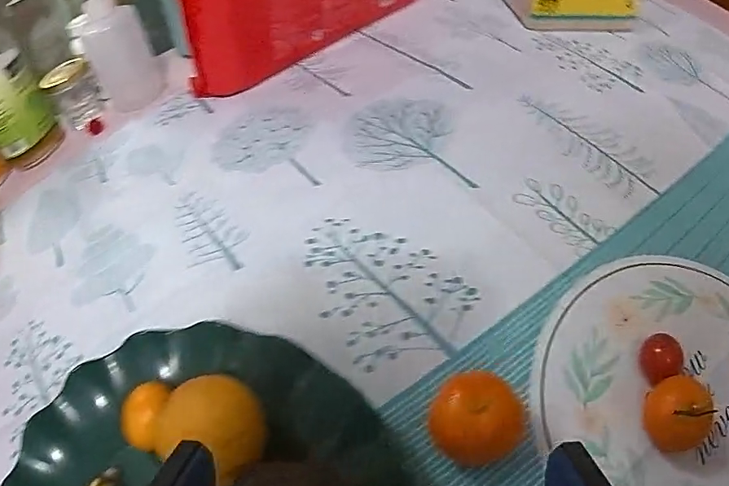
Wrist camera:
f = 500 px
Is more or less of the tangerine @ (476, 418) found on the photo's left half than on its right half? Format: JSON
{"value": "less"}

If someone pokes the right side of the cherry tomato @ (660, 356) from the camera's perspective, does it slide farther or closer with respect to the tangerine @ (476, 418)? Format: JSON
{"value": "closer"}

